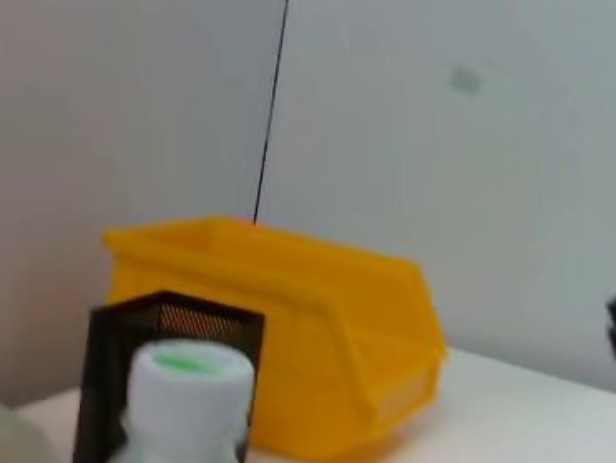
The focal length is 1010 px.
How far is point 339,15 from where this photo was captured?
0.995 metres

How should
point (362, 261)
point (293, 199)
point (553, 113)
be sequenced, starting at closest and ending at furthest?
point (362, 261) → point (553, 113) → point (293, 199)

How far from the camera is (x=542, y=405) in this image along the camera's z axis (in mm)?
834

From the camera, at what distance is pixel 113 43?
78.0 centimetres

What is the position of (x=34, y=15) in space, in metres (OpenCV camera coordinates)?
(-0.184, -0.146, 0.698)

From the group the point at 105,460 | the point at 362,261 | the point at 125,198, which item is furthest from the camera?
the point at 125,198

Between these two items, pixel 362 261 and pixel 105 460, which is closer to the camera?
pixel 105 460

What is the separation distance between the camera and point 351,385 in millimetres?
625

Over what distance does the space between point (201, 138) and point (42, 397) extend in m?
0.267

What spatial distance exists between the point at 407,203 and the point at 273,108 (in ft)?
0.557

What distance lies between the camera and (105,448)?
0.554 meters

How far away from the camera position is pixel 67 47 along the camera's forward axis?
0.734 meters

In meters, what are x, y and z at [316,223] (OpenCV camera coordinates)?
(0.008, -0.008, 1.034)

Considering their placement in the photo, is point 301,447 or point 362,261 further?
point 362,261

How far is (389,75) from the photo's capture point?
0.985m

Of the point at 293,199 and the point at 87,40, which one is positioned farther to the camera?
the point at 293,199

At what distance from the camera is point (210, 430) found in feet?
0.854

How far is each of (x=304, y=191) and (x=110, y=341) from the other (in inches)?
20.02

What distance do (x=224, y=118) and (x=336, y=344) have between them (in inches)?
15.00

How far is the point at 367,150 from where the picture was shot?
100.4 cm

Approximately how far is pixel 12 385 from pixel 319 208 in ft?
1.227

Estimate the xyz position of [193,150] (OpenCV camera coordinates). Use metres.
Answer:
(-0.103, -0.073, 0.915)

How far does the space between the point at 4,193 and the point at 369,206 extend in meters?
0.402
